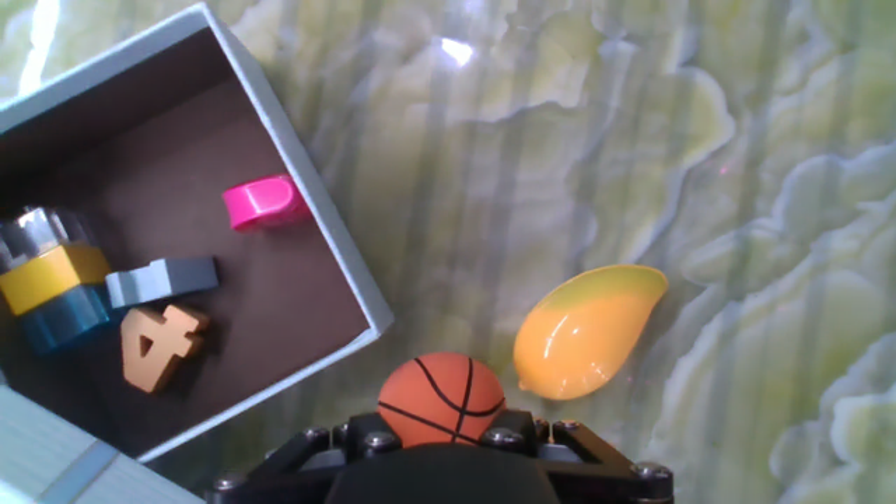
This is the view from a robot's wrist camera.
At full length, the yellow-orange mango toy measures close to 69 millimetres.
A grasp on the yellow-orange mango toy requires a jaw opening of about 46 millimetres.
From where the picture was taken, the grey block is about 279 millimetres away.
